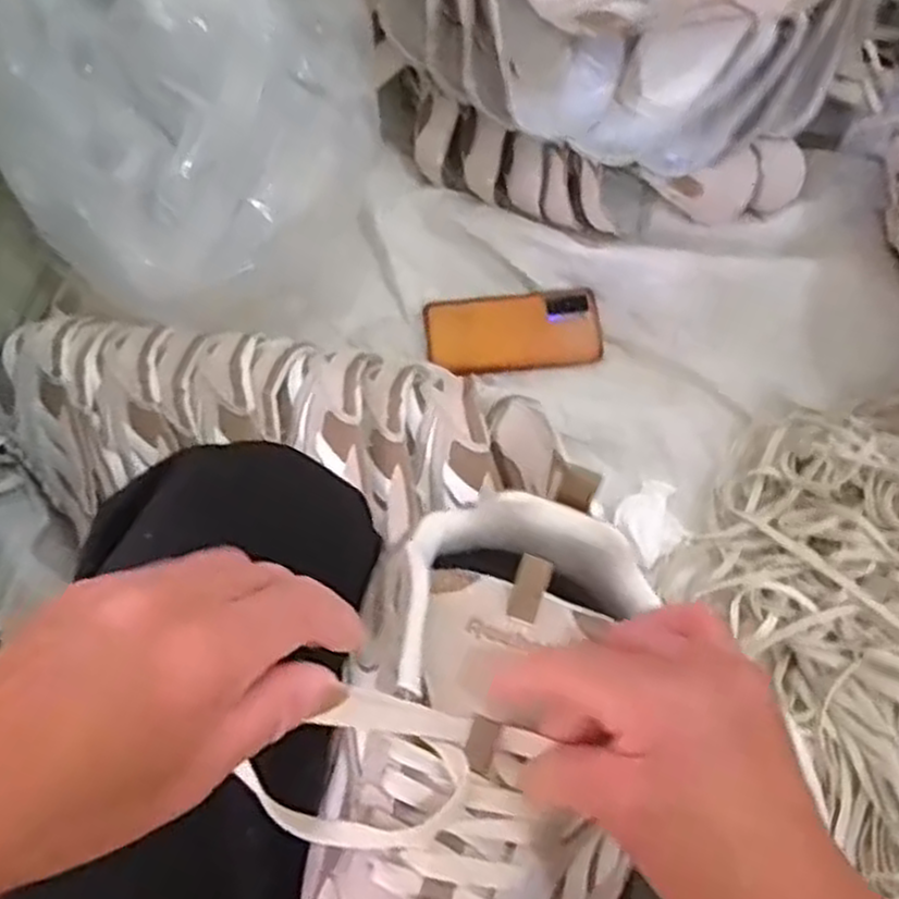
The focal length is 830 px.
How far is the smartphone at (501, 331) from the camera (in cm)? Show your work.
Opposite edges: (425, 341), (601, 326)
Actual size across the line of sight ~ 16.5 cm
Size in pixels = sqrt((601 - 425)**2 + (341 - 326)**2) = 177 px
Depth = focal length * actual size / size in pixels = 830 * 16.5 / 177 = 77.4 cm
